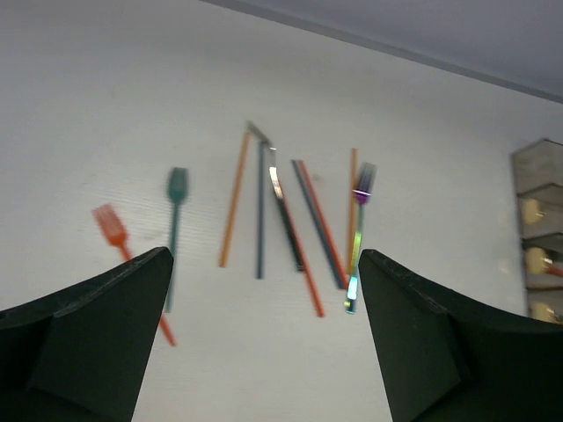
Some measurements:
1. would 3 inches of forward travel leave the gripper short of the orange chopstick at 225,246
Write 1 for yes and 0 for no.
1
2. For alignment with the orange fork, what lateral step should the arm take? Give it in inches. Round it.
7 inches to the left.
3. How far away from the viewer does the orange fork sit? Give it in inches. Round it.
16 inches, roughly.
